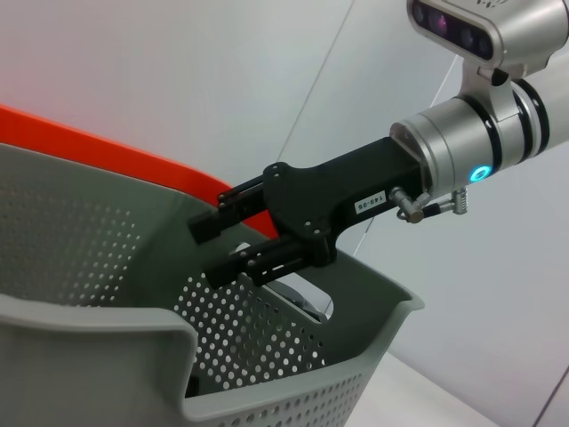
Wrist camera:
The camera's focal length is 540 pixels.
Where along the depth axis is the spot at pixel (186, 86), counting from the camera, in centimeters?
I'd say 50.3 cm.
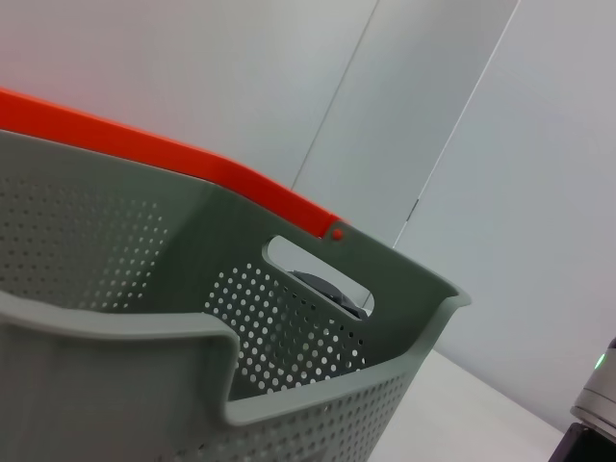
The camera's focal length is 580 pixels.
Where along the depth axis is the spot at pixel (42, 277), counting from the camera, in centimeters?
I'd say 42.7 cm.
